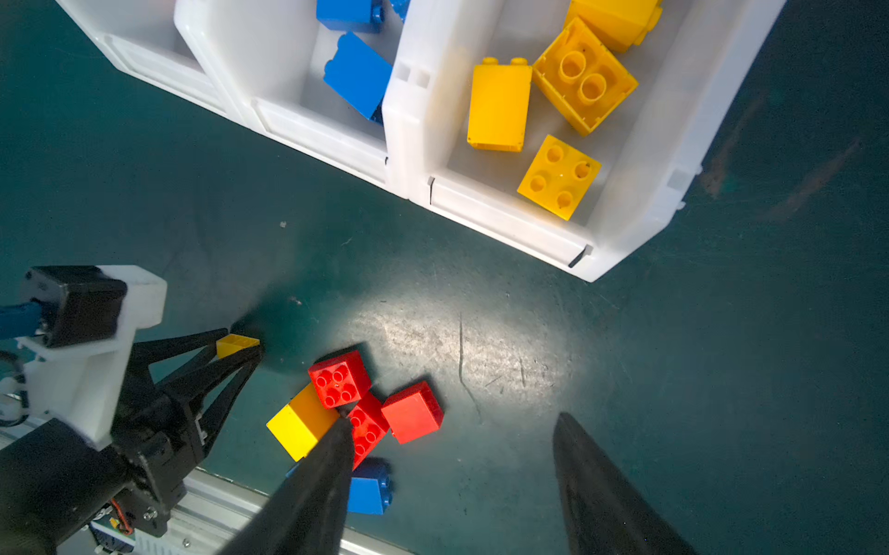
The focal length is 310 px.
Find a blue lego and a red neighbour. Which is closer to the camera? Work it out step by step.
Blue lego: pixel (356, 72), depth ≈ 18.6 cm
Red neighbour: pixel (412, 411), depth ≈ 24.2 cm
Compare the depths: 18.6 < 24.2
Closer to the camera: blue lego
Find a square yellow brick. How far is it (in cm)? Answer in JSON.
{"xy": [303, 421], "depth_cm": 24.7}
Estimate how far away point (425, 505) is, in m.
0.272
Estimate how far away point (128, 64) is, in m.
0.217
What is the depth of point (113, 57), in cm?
21.5
